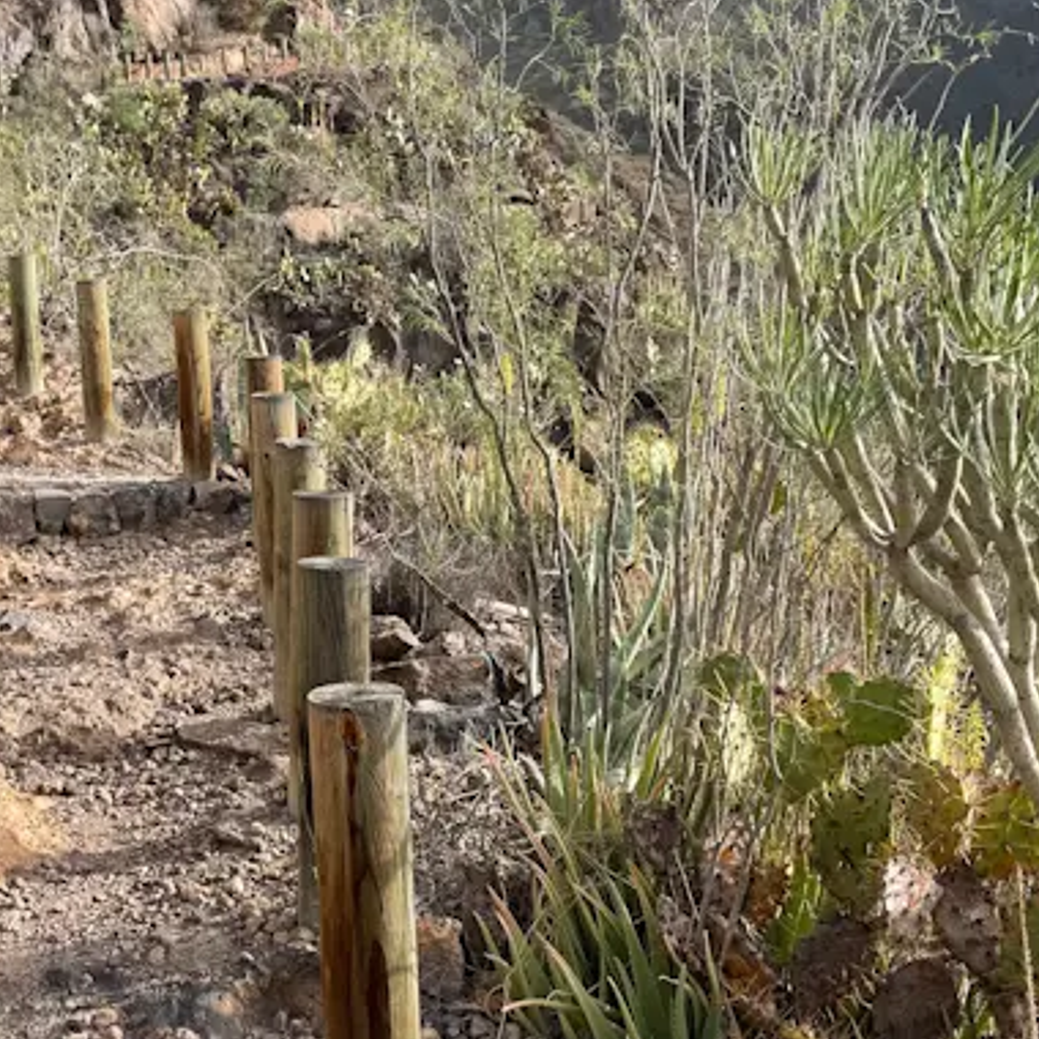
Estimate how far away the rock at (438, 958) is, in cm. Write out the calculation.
Edges: (439, 915), (445, 1002)
Real span ~ 17.9 cm
Apparent span = sqrt((445 - 439)**2 + (1002 - 915)**2) = 87 px
Focal length ~ 1460 px
Depth = focal length * real span / apparent span = 1460 * 17.9 / 87 = 300.4 cm
